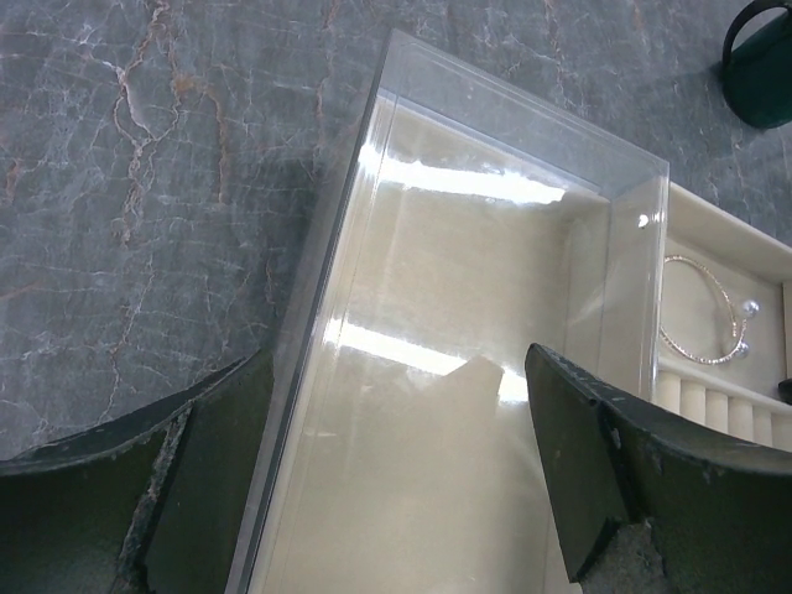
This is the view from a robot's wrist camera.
Relative to the camera, the cream padded roll tray at pixel x=496, y=228 sits at a depth of 25 centimetres.
The lateral shift required before the jaws line up with the cream padded roll tray at pixel x=496, y=228 is 5 centimetres to the right.
